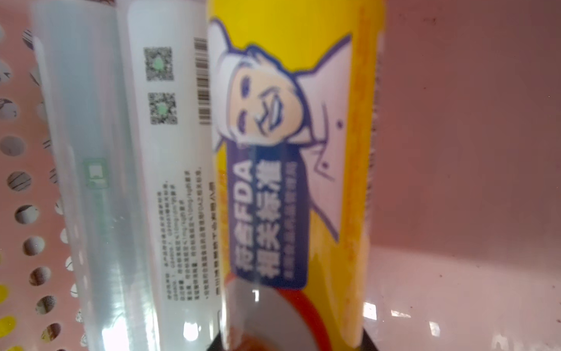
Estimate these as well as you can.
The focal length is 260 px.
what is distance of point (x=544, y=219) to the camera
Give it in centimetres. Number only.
9.7
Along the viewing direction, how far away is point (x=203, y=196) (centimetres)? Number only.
9.9
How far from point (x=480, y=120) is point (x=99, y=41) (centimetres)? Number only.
15.5
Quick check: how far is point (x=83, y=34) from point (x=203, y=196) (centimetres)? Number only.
7.7
